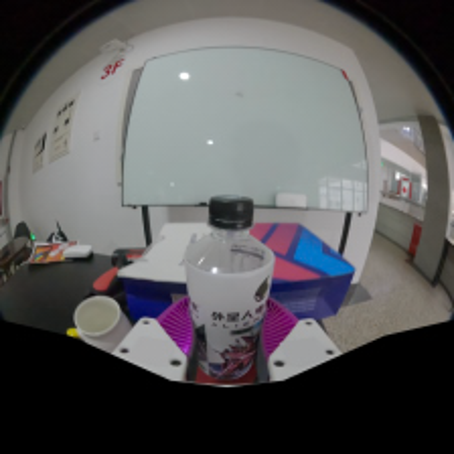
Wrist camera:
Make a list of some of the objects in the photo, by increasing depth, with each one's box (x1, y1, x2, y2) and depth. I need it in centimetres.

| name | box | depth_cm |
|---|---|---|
| white paper cup | [73, 296, 132, 353] | 19.0 |
| red and black tool | [91, 247, 146, 306] | 28.6 |
| whiteboard | [124, 49, 367, 211] | 64.5 |
| whiteboard eraser | [276, 193, 306, 209] | 66.6 |

